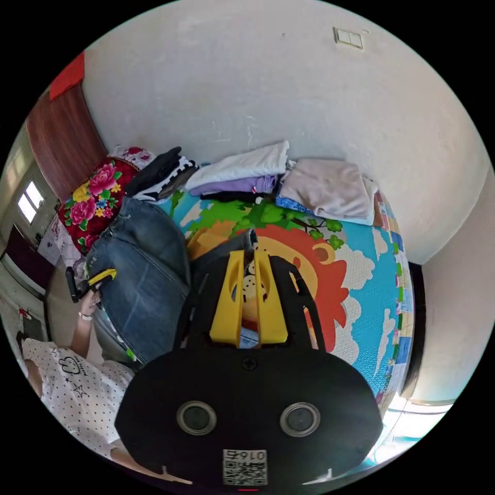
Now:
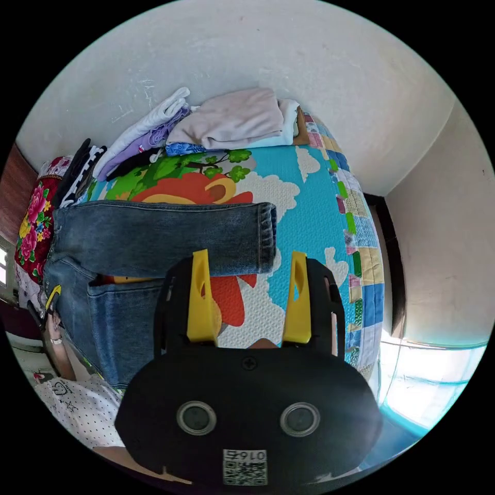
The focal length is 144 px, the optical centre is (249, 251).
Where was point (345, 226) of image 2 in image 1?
[397, 295]
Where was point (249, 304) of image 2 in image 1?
[339, 338]
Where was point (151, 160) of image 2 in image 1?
[257, 201]
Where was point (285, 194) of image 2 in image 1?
[366, 267]
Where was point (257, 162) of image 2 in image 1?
[347, 235]
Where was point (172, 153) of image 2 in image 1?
[280, 205]
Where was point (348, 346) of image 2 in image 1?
[386, 374]
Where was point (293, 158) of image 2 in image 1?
[370, 237]
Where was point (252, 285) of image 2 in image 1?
[342, 326]
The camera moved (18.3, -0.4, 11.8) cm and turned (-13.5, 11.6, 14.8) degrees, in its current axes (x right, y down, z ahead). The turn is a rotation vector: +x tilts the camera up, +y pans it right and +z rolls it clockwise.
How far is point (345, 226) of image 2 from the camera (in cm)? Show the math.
Match in image 1: (397, 295)
Lens distortion: too large to triangulate
Depth: about 23.8 cm
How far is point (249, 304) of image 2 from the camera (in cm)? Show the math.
Match in image 1: (339, 338)
Lens distortion: too large to triangulate
Depth: about 21.7 cm
